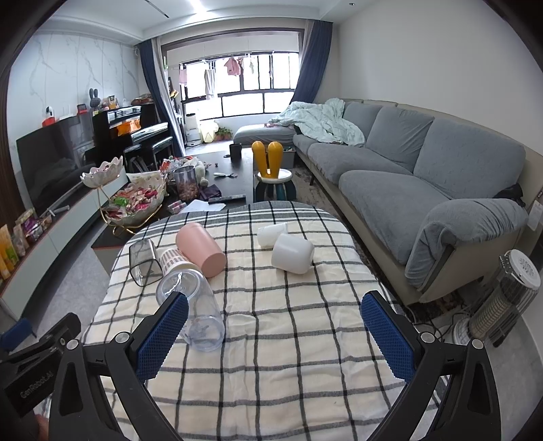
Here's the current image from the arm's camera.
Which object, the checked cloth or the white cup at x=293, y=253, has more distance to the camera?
The white cup
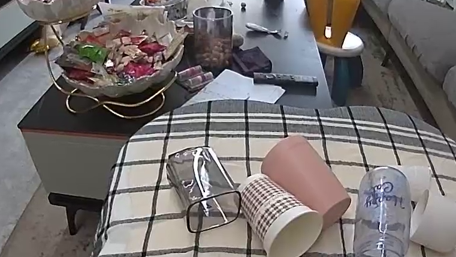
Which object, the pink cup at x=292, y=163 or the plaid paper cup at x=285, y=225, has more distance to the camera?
The pink cup
